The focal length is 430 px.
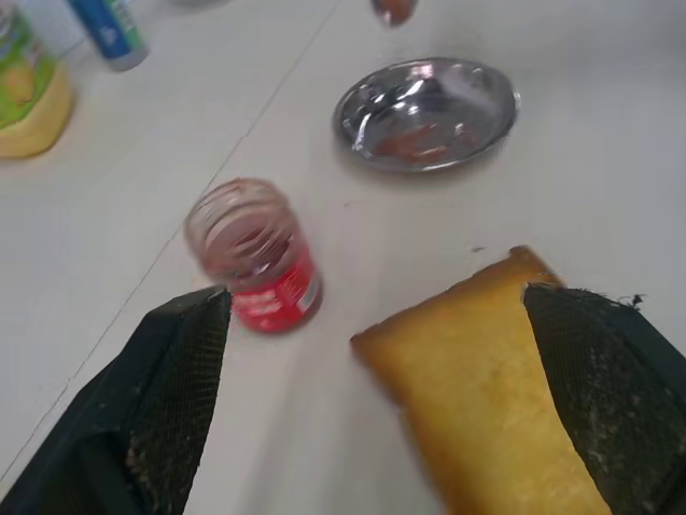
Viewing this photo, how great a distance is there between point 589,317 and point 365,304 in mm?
184

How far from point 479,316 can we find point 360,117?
21.2 cm

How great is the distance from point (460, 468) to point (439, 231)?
0.150m

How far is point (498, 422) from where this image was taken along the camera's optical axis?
0.586ft

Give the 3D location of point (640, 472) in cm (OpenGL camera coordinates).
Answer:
(4.5, -3.3, -6.4)

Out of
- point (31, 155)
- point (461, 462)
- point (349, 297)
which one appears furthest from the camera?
point (31, 155)

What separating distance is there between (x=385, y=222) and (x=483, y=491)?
175 mm

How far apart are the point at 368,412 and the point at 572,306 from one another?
0.156 meters

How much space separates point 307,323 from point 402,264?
69 mm

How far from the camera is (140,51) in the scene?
1.803ft

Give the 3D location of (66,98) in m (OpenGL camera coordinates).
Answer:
(-0.312, 0.179, -0.476)

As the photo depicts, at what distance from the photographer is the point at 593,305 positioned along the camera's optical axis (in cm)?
7.7

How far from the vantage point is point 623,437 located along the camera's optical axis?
2.65 inches

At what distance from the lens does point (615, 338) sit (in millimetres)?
68

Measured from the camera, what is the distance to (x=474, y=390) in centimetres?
18.9

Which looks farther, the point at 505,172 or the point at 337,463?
the point at 505,172

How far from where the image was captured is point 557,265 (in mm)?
247

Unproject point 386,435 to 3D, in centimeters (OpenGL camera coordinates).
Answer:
(2.1, -8.8, -20.8)

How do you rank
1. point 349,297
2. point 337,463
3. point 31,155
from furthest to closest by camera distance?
point 31,155 > point 349,297 > point 337,463

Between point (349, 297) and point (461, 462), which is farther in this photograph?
point (349, 297)

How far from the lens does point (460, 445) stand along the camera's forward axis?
0.176m

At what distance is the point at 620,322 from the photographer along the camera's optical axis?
70mm

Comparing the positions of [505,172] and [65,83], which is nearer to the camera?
[505,172]
